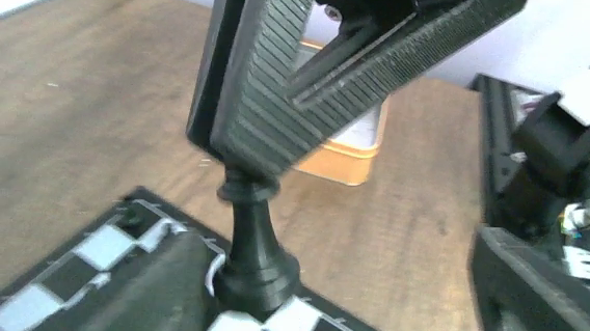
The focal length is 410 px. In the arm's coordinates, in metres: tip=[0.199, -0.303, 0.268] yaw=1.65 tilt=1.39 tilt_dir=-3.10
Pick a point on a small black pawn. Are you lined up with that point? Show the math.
Small black pawn: pixel (257, 278)
Going straight down, the gripper lands: below the picture
Error right in the picture ≈ -0.017 m
Error up in the picture ≈ -0.004 m
Picture right, in the arm's axes = (cos(yaw), sin(yaw)) = (cos(1.65), sin(1.65)) = (-0.079, 0.997)
Picture up, in the arm's axes = (-sin(yaw), cos(yaw)) = (-0.997, -0.079)
Move = error right × picture right + error up × picture up = -0.017 × (-0.079, 0.997) + (-0.004) × (-0.997, -0.079) = (0.005, -0.017) m
New position = tip + move = (0.199, -0.303) + (0.005, -0.017) = (0.204, -0.320) m
Distance to move = √(0.005² + (-0.017)²) = 0.018 m
Lined up (within 0.02 m)? 0.018 < 0.02, so yes
